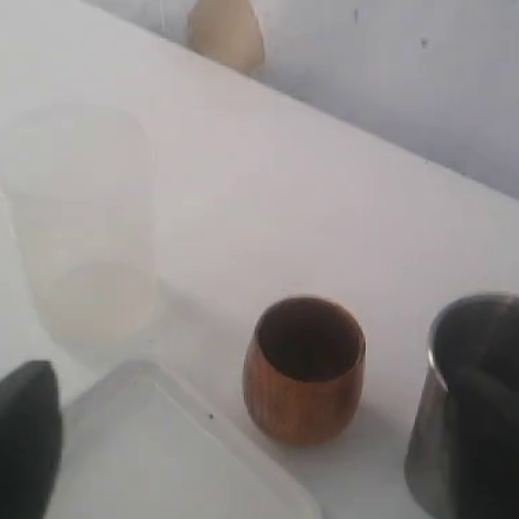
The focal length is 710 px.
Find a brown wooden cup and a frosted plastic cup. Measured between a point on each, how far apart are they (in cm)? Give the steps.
Brown wooden cup: at (307, 351), depth ~ 44.7 cm
Frosted plastic cup: at (73, 165), depth ~ 46.1 cm
Offset across the image ~ 19.2 cm
Depth offset = 46.1 - 44.7 = 1.4 cm
Straight-line distance = sqrt(offset across the image**2 + depth offset**2) = sqrt(19.2**2 + 1.4**2) = 19.3 cm
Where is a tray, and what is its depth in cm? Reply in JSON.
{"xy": [163, 493], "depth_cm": 41.4}
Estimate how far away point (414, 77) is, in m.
0.68
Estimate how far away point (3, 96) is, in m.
0.70
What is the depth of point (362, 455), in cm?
44.6
